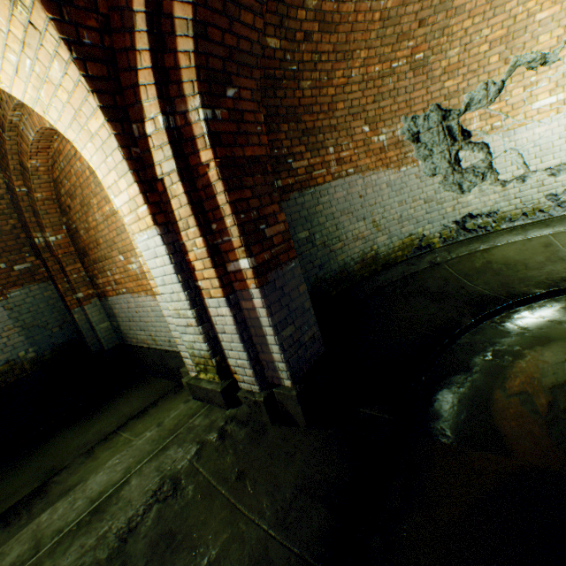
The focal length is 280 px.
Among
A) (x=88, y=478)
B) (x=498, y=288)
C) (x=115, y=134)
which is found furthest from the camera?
(x=498, y=288)

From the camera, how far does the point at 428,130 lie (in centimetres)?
466

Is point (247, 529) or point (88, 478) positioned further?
point (88, 478)

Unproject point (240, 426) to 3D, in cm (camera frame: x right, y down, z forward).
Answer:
(-40, 134, 264)

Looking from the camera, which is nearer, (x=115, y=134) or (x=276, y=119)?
(x=115, y=134)

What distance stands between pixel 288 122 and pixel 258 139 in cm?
143

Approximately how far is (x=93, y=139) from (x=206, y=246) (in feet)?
4.29

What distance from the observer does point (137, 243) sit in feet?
9.24

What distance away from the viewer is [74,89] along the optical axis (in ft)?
6.98

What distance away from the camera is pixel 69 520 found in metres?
2.12

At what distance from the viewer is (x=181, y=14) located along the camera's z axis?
1.86m

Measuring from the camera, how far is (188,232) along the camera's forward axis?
97.6 inches

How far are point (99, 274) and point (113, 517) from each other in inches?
174

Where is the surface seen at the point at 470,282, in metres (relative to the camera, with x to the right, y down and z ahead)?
(2.99, -0.01, 4.53)

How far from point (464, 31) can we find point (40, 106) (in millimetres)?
5384

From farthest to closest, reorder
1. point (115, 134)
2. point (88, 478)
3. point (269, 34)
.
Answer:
point (269, 34) → point (88, 478) → point (115, 134)

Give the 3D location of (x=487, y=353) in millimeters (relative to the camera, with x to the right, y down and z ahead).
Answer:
(2290, 787, 3166)

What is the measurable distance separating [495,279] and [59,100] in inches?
226

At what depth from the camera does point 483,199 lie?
4934 mm

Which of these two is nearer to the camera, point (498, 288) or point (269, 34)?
point (269, 34)

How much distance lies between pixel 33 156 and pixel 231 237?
432cm

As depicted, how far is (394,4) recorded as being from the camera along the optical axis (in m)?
3.65

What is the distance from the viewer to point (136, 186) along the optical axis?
2.40 m
